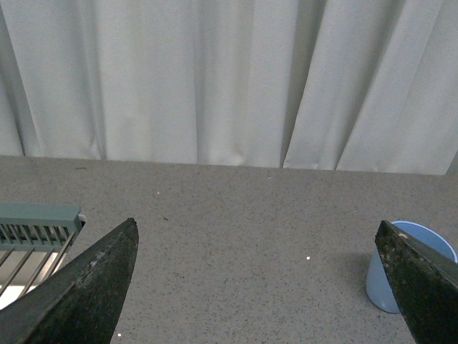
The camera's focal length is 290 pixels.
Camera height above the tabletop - 0.345 m
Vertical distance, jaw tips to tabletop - 0.274 m
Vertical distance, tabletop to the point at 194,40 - 0.260 m
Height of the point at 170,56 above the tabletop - 0.231 m
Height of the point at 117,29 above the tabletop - 0.271 m
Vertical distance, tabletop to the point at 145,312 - 0.000 m
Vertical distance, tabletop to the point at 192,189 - 0.000 m
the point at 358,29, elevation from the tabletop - 0.297 m
